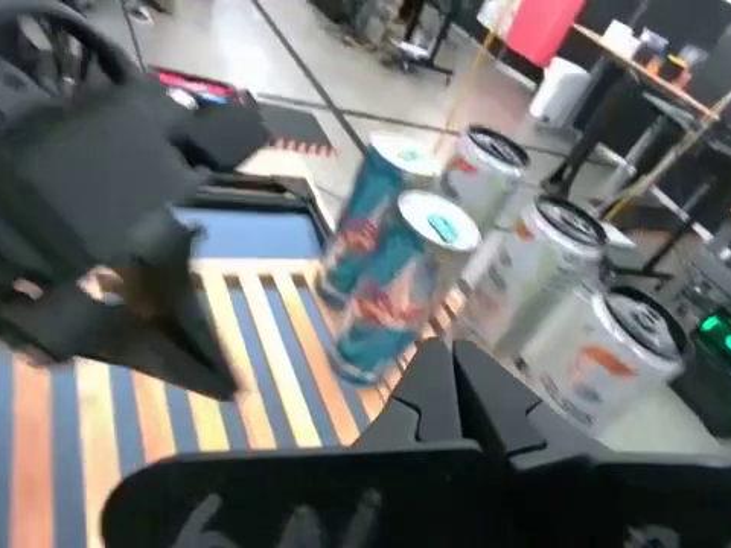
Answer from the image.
How far is the spot at x=204, y=474 from me, looking through this camera (centimeters)? Digits only. 3.6
How much further from the camera does the spot at x=469, y=152 appear to be than the spot at x=603, y=326 (centimeters)? Digits only. 10.8
In this picture, how far from the camera is the spot at x=194, y=283 (centimeters)? Digits only. 20.9
Can you measure the spot at x=337, y=186 to the spot at x=204, y=474 (centimeters)? Digits only. 256.9
Range to the spot at x=337, y=186 (centimeters)? Digits only. 255.9
Depth to the spot at x=465, y=60, please. In centimeters, please. Digits only. 525.2
